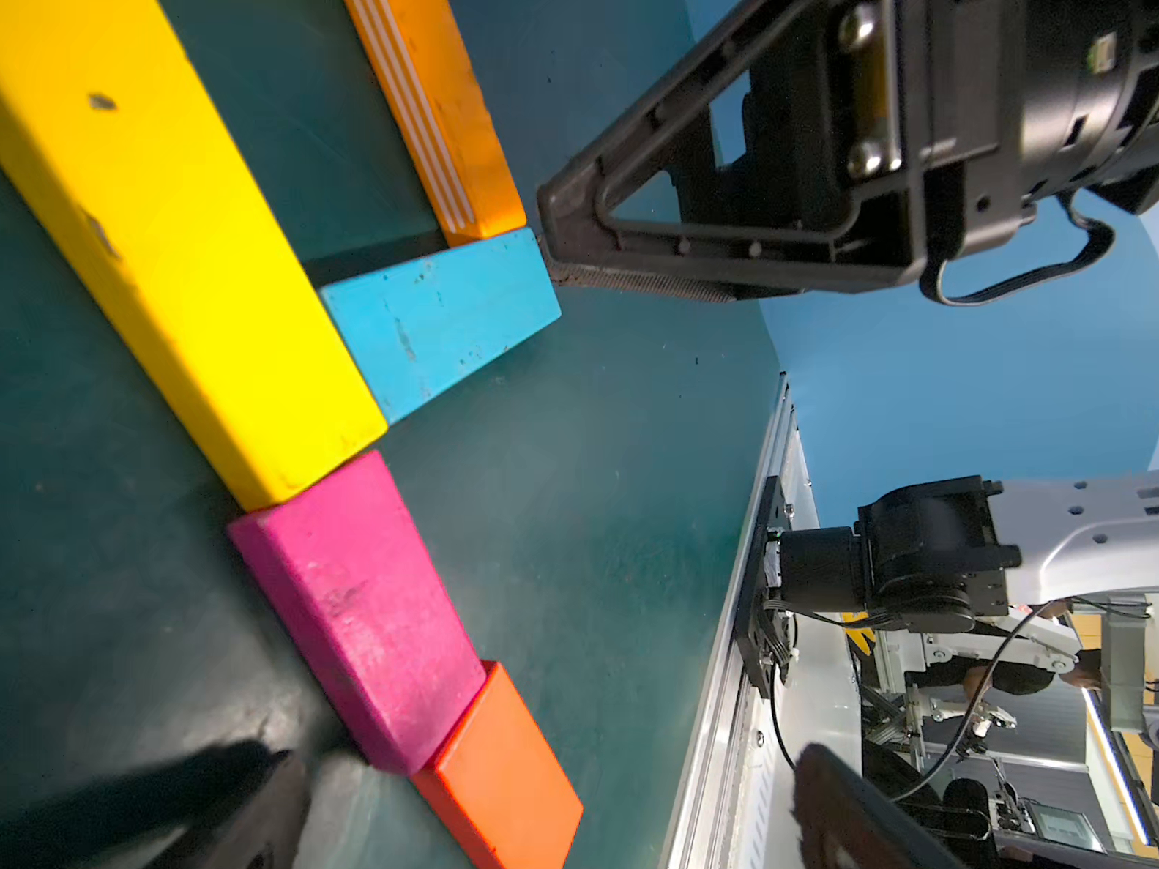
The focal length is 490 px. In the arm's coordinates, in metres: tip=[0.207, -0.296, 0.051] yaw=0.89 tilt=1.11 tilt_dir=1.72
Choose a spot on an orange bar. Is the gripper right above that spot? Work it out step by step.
Orange bar: pixel (496, 788)
Where the gripper would land: (452, 726)
Offset right in the image ≈ 0.016 m
Offset up in the image ≈ -0.017 m
Image right, in the arm's axes = (cos(yaw), sin(yaw)) = (cos(0.89), sin(0.89)) = (0.629, 0.777)
Image up, in the arm's axes = (-sin(yaw), cos(yaw)) = (-0.777, 0.629)
Move = offset right · image right + offset up · image up = 0.016 · (0.629, 0.777) + (-0.017) · (-0.777, 0.629) = (0.023, 0.002) m
Goal = tip + move = (0.207, -0.296) + (0.023, 0.002) = (0.230, -0.294) m
Distance to move = √(0.023² + 0.002²) = 0.023 m
Lined up (within 0.02 m)? 0.023 ≥ 0.02, so no
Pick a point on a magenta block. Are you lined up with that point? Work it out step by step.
Magenta block: pixel (335, 550)
Where the gripper would land: (452, 726)
Offset right in the image ≈ -0.033 m
Offset up in the image ≈ 0.034 m
Image right, in the arm's axes = (cos(yaw), sin(yaw)) = (cos(0.89), sin(0.89)) = (0.629, 0.777)
Image up, in the arm's axes = (-sin(yaw), cos(yaw)) = (-0.777, 0.629)
Move = offset right · image right + offset up · image up = -0.033 · (0.629, 0.777) + 0.034 · (-0.777, 0.629) = (-0.047, -0.004) m
Goal = tip + move = (0.207, -0.296) + (-0.047, -0.004) = (0.160, -0.300) m
Distance to move = √((-0.047)² + (-0.004)²) = 0.047 m
Lined up (within 0.02 m)? 0.047 ≥ 0.02, so no
